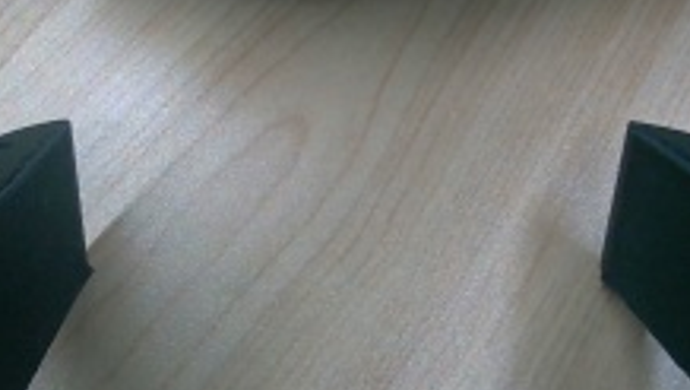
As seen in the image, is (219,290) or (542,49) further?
(542,49)

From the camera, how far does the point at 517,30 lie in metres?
0.123

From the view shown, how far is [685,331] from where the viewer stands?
82mm

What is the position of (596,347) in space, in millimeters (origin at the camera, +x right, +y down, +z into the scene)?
(36, 22, 102)

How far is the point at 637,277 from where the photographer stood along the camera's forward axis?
0.088 m

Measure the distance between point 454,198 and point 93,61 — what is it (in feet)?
0.212

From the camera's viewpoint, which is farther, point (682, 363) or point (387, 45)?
point (387, 45)

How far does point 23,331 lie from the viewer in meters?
0.074

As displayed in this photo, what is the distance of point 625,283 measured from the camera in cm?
9.8

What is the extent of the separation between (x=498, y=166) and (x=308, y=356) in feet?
0.140

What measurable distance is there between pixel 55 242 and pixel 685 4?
11.5 cm

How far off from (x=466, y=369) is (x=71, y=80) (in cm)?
7.8

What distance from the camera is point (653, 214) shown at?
0.275 ft

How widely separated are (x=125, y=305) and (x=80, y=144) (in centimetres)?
2.8

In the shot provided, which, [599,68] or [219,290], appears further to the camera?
[599,68]

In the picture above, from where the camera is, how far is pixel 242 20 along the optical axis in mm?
119

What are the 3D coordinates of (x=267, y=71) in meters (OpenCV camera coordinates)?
(-0.013, -0.021, 0.116)

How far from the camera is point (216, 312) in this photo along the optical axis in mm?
99

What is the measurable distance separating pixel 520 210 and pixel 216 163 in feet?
0.158

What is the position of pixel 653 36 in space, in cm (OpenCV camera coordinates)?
(5.4, -2.8, 12.5)

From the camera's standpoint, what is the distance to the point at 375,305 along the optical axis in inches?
4.01
